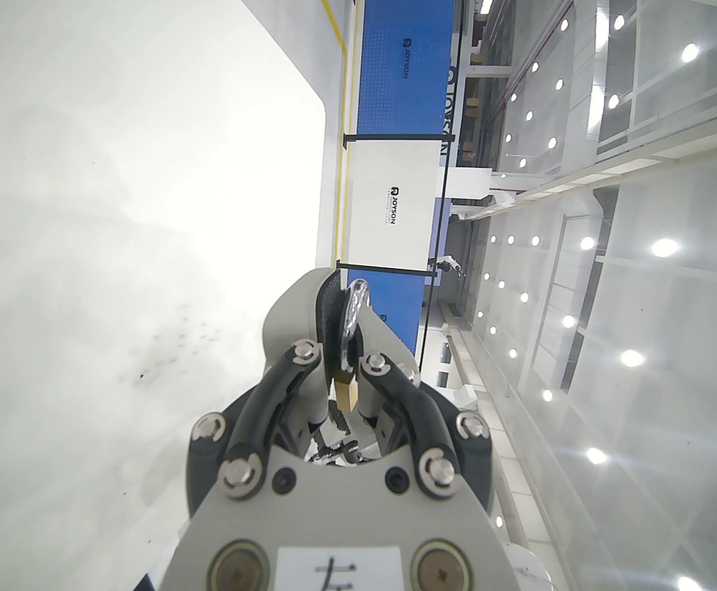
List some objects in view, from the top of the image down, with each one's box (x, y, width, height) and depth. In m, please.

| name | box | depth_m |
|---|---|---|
| blue partition panel | [357, 0, 97, 134] | 2.431 |
| white partition panel | [344, 140, 96, 130] | 2.778 |
| blue partition panel | [348, 270, 77, 84] | 3.106 |

